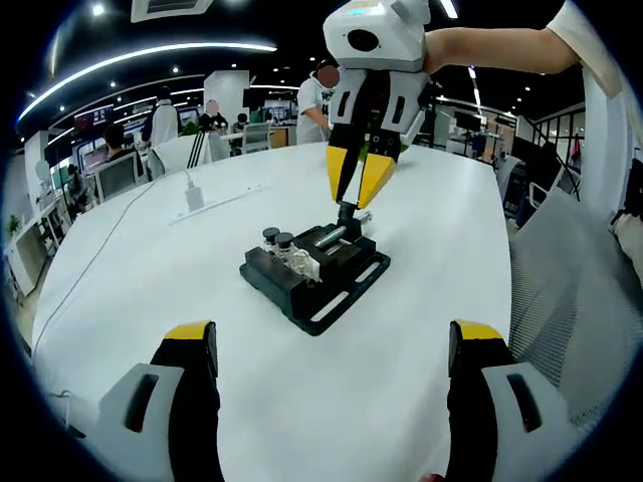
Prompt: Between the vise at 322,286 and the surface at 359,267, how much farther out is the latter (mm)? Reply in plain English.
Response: By about 47 mm.

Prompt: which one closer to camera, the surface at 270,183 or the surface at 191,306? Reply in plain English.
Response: The surface at 191,306.

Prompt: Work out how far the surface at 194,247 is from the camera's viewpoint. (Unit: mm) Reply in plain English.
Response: Maybe 297 mm.

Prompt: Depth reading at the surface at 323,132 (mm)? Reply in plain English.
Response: I'd say 1483 mm.

